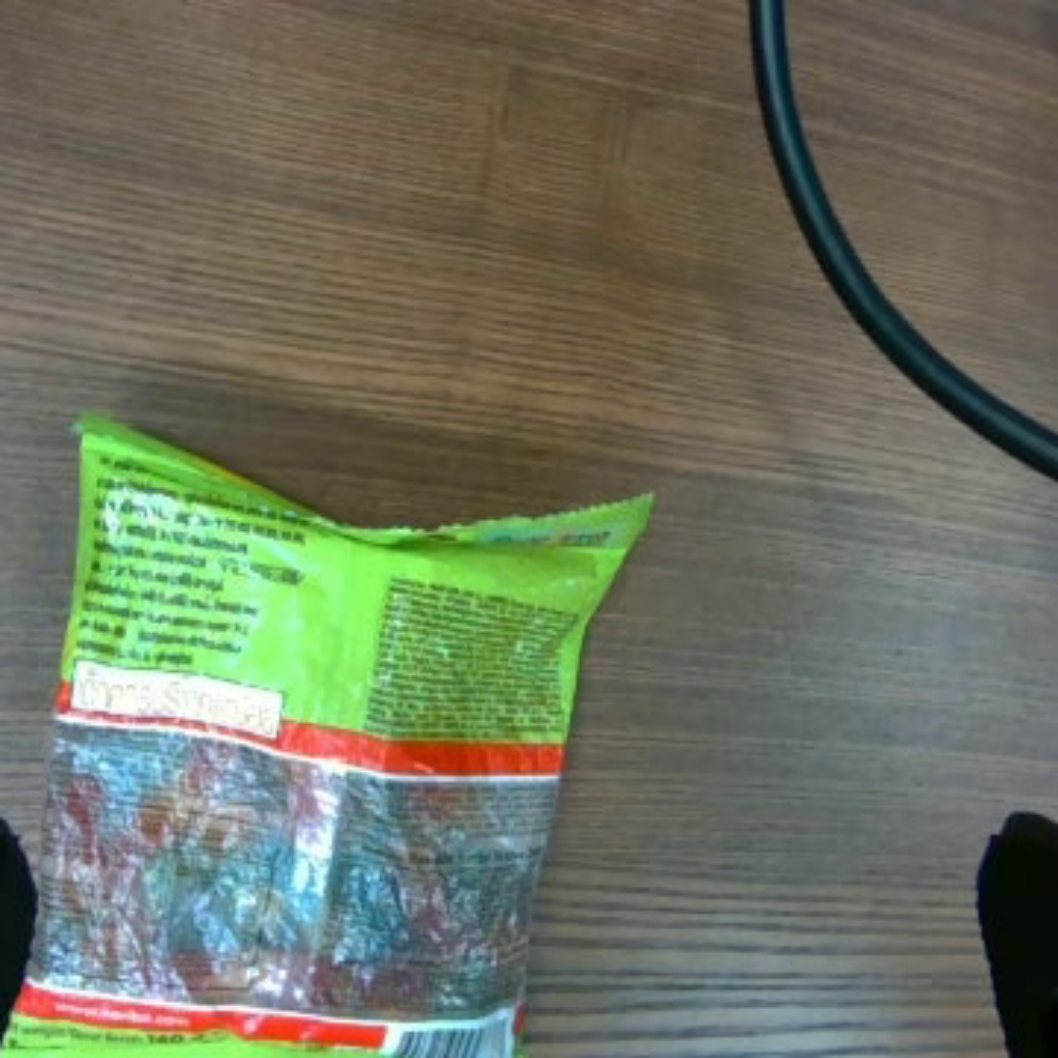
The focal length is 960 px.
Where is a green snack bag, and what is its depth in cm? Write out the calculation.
Position in the image: (315, 695)
Endpoints: (57, 735), (553, 796)
Size in pixels = sqrt((553 - 57)**2 + (796 - 735)**2) = 500 px
Physical size ~ 12.3 cm
Distance from the camera = focal length * physical size / size in pixels = 960 * 12.3 / 500 = 23.6 cm
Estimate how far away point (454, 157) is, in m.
0.26
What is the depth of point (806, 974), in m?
0.30
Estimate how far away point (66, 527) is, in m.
0.24
